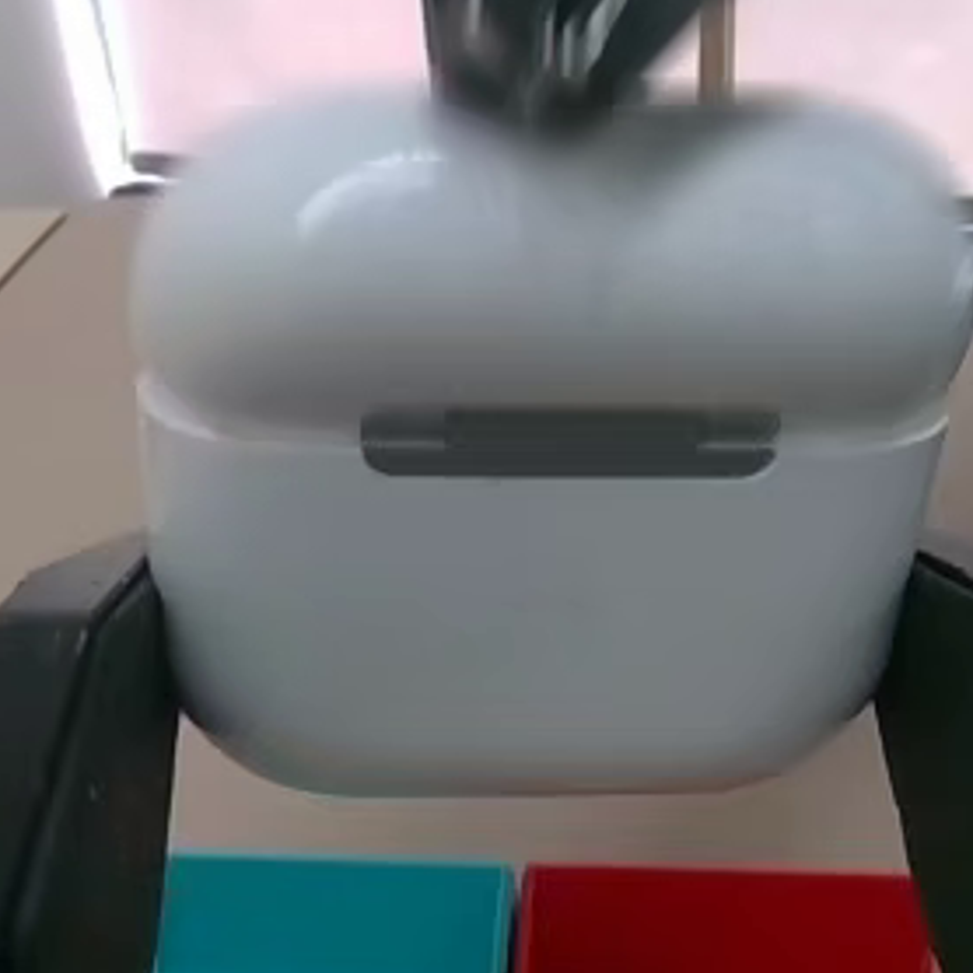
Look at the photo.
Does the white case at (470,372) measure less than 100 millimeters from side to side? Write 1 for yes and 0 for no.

1

